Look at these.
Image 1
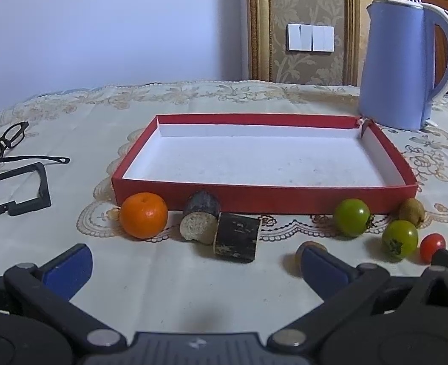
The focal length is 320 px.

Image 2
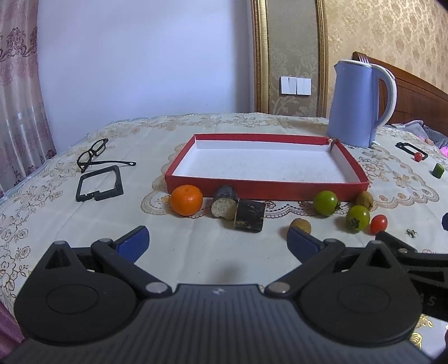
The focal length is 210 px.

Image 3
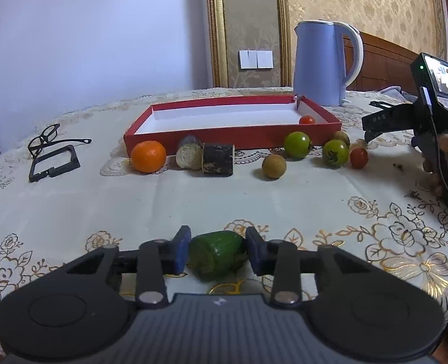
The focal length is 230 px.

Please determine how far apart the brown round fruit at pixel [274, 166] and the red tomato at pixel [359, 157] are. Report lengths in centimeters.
11.3
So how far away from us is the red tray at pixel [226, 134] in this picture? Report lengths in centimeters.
28.9
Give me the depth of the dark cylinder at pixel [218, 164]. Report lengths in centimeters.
24.1
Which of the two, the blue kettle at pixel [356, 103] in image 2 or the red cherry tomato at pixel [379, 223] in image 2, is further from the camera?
blue kettle
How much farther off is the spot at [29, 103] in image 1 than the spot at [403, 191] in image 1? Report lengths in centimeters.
39.3
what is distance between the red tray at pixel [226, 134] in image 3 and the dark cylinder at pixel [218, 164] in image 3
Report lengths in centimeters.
6.4
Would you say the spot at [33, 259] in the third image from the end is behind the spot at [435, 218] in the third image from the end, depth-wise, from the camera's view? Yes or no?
No.
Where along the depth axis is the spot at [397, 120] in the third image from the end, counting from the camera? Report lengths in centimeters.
49.6
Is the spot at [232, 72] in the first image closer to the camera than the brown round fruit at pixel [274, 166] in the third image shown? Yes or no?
No.
